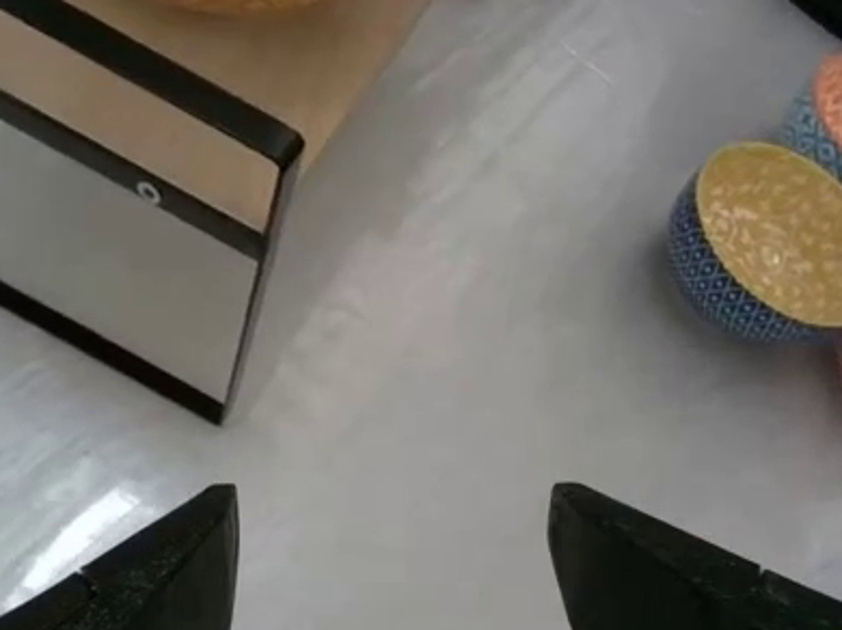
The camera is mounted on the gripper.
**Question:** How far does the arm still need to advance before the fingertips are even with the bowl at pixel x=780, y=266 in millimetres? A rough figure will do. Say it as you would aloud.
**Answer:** Three hundred sixteen millimetres.

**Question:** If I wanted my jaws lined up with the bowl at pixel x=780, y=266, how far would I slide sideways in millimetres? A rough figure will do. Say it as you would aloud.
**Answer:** Two hundred fifty-four millimetres right.

